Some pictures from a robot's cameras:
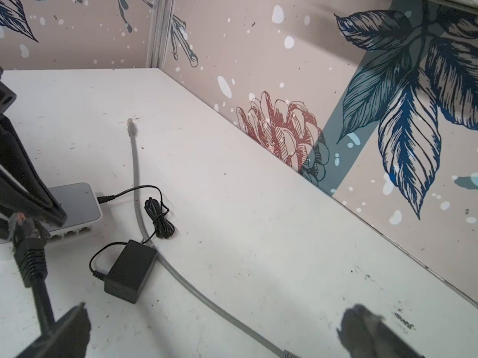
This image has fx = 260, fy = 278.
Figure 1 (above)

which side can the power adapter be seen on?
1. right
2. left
2. left
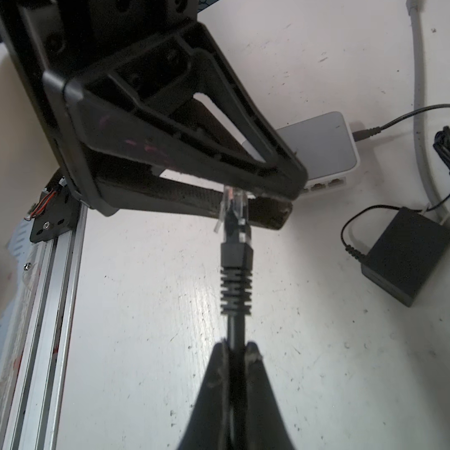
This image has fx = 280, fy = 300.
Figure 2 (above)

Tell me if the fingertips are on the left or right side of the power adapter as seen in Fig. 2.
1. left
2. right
1. left
